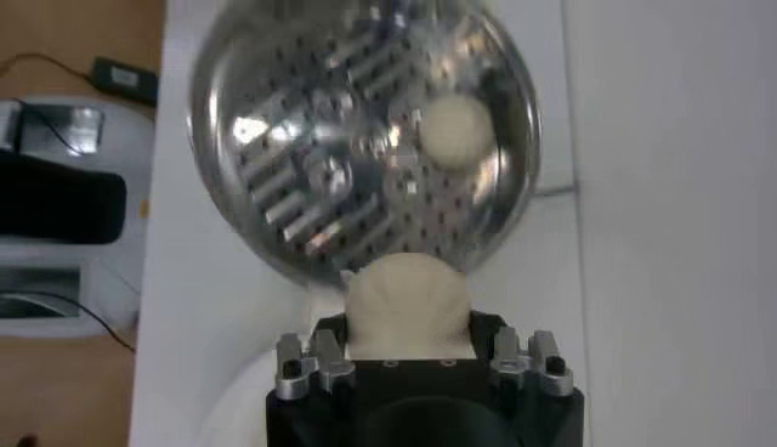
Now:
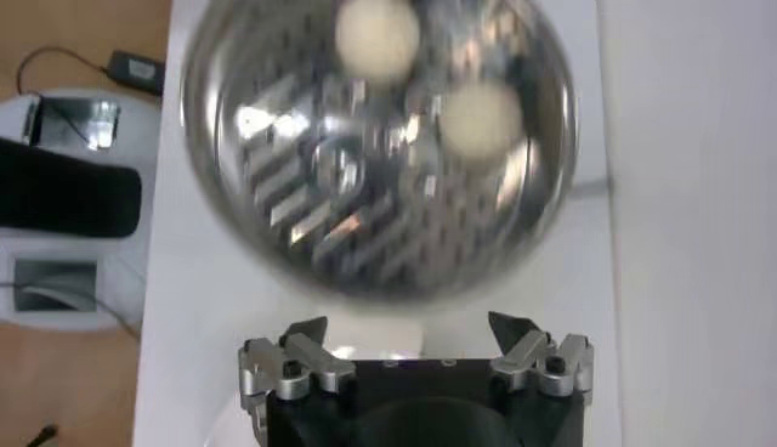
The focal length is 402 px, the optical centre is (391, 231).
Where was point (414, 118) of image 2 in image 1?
[396, 126]
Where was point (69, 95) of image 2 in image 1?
[51, 102]
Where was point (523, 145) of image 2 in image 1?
[494, 148]
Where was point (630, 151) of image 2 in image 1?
[593, 157]
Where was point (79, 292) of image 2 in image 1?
[63, 298]
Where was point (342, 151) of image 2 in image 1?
[331, 156]
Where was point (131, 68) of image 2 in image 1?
[114, 75]
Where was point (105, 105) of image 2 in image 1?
[88, 112]
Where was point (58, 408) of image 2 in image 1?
[39, 417]
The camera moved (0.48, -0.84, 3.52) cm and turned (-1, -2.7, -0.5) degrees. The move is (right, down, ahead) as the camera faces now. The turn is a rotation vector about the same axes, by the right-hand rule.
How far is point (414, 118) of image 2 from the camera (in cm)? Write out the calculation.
Same point in image 1: (396, 126)
Lens distortion: small
Corrected for the turn = (396, 126) rotated by (1, 2.7, 0.5) degrees = (416, 118)
Disparity in x = 416 - 414 = 2 px, too small to triangulate
Estimated depth ≈ 36.5 cm
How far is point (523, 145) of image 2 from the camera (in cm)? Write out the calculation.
Same point in image 1: (494, 148)
Lens distortion: small
Corrected for the turn = (494, 148) rotated by (1, 2.7, 0.5) degrees = (516, 140)
Disparity in x = 516 - 523 = -7 px, too small to triangulate
Estimated depth ≈ 34.9 cm
